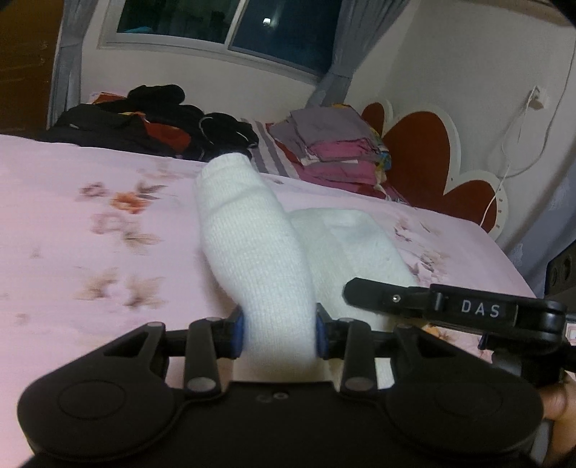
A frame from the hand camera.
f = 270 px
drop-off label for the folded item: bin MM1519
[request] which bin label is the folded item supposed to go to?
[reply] The folded item goes to bin MM1519.
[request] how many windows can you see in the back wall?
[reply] one
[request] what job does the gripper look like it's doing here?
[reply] It seems to be picking up or handling a white piece of cloth, probably sorting or folding laundry.
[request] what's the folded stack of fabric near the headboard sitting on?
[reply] on the bed
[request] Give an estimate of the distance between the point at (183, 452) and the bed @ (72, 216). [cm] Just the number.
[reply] 35.9
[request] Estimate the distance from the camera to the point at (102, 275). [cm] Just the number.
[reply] 24.6
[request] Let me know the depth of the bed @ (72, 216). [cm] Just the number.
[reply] 27.5
